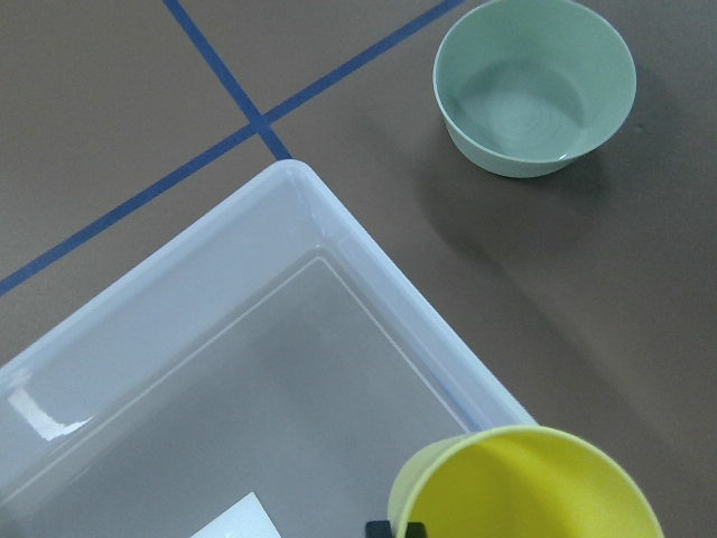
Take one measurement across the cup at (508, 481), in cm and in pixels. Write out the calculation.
True size ≈ 8.3 cm
Edges: (394, 481), (634, 481)
Size in the image = 634 - 394 = 240 px
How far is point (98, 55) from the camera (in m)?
0.395
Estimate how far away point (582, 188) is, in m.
0.336
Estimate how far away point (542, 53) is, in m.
0.357
